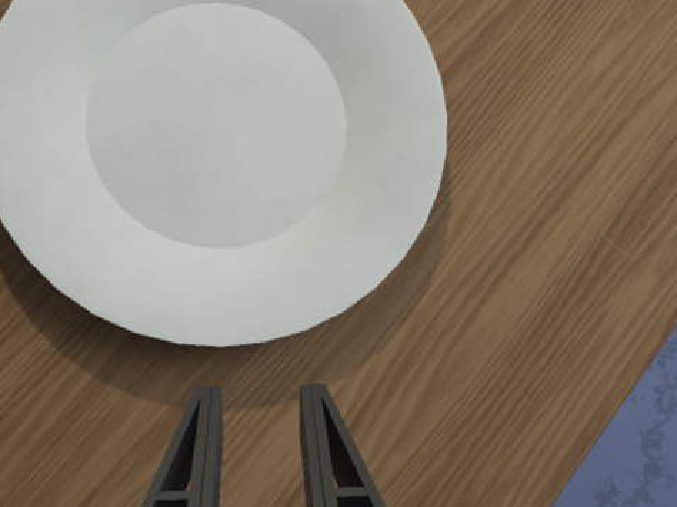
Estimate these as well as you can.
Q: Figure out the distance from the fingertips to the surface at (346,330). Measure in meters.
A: ~0.236 m
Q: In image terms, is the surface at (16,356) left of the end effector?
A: yes
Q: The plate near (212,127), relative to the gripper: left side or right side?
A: left
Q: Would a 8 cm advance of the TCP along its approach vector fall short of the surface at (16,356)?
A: yes
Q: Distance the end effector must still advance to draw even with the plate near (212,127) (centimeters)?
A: ~26.2 cm
